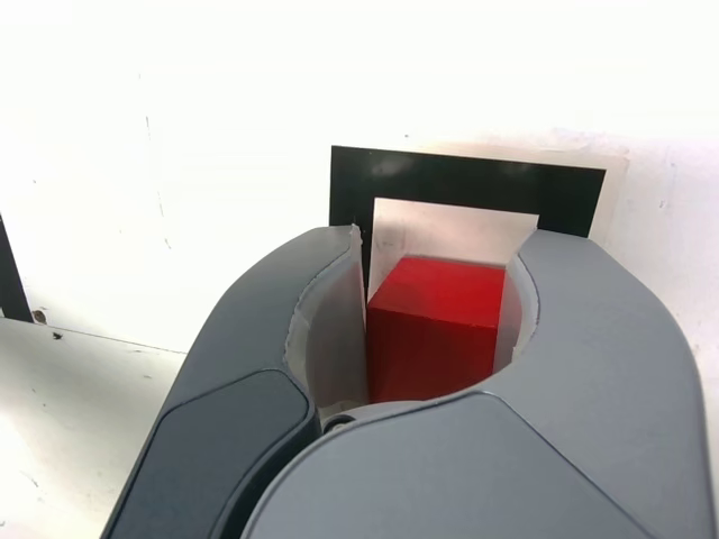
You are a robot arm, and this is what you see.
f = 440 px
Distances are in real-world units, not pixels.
* **the point at (447, 255) / the point at (261, 21) distance:** 11.0 centimeters
* **the point at (588, 191) to the point at (33, 52) straight line:** 22.6 centimeters
* **camera-to-point at (197, 222) distance:** 19.4 centimeters
